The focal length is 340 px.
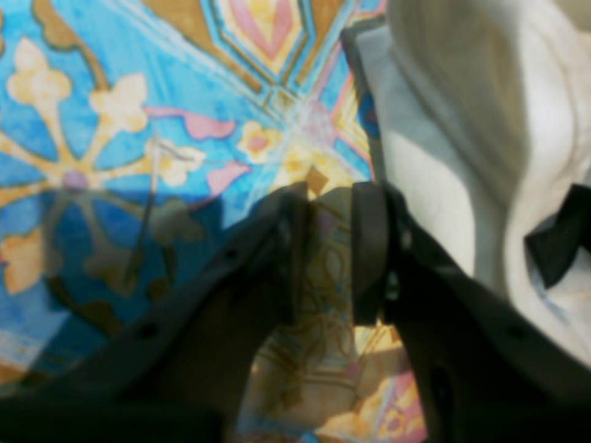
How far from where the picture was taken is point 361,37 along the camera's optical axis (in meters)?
0.114

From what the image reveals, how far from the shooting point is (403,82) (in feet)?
0.404

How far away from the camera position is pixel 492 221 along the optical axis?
0.132 m

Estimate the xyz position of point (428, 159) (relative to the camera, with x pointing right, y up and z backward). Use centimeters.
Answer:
(5.3, 2.5, -12.8)

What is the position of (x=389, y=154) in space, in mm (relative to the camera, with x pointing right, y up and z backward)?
(37, 26, -125)

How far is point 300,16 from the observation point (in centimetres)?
10.7

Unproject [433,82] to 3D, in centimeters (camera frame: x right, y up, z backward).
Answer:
(5.3, 5.3, -12.2)

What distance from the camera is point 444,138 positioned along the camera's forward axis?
12.8 cm

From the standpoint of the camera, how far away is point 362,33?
0.374ft

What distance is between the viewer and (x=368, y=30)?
11.4cm

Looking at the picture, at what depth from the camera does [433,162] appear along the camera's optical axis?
12.8cm

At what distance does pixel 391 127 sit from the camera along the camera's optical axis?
4.91 inches
